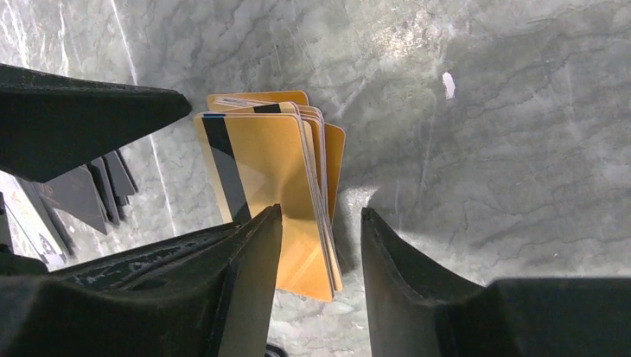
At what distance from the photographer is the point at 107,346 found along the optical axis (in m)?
0.043

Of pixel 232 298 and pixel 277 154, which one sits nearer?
pixel 232 298

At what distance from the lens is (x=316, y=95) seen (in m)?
0.140

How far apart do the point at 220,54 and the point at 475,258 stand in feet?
0.420

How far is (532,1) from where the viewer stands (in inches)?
3.67

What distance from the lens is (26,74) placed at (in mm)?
138

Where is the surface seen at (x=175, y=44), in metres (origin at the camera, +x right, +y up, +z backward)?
(-0.062, 0.059, -0.166)

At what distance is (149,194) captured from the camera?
0.234 metres

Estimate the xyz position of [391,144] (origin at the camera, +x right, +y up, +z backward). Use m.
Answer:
(0.027, 0.012, -0.133)

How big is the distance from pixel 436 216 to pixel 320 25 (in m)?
0.079

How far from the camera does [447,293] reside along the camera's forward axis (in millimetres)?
70

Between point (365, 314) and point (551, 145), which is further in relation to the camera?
point (365, 314)

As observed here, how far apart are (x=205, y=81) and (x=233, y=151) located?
1.45 inches

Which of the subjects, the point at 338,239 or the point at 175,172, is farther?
the point at 175,172

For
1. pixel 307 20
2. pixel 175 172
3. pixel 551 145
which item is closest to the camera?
pixel 551 145

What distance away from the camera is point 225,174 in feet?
0.542

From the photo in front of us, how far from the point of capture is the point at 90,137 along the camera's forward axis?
0.163 metres

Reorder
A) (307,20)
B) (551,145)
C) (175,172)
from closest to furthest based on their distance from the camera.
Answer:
(551,145) → (307,20) → (175,172)

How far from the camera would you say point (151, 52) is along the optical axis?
17.6cm

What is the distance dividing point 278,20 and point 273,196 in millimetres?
69

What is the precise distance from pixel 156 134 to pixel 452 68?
0.157 metres

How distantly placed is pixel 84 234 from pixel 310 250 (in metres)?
0.241

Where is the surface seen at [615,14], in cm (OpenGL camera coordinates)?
(7.3, 4.0, -8.6)
